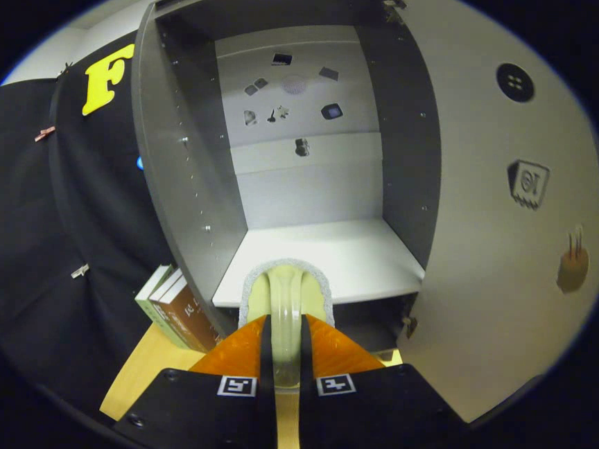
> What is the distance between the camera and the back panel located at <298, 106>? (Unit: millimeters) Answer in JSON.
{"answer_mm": 464}
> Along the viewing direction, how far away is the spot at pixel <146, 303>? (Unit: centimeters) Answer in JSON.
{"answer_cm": 40.1}
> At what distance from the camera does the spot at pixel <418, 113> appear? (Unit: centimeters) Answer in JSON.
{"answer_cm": 28.6}
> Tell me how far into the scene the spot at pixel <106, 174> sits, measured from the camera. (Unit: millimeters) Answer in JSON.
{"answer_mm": 458}
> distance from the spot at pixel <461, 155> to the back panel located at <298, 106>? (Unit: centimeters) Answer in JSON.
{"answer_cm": 39.8}
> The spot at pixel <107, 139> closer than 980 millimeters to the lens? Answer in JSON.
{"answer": true}
